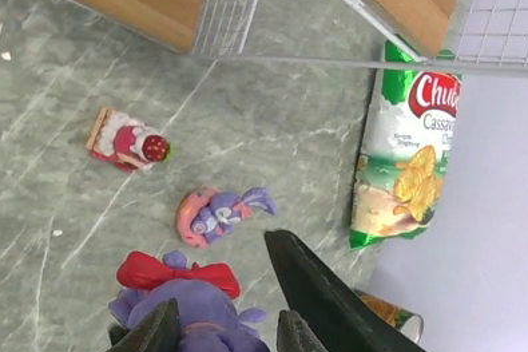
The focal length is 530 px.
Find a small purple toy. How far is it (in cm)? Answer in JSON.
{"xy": [209, 212], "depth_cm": 50.9}
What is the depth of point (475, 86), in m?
0.794
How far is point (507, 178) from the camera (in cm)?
74.4
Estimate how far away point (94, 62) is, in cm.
42.0
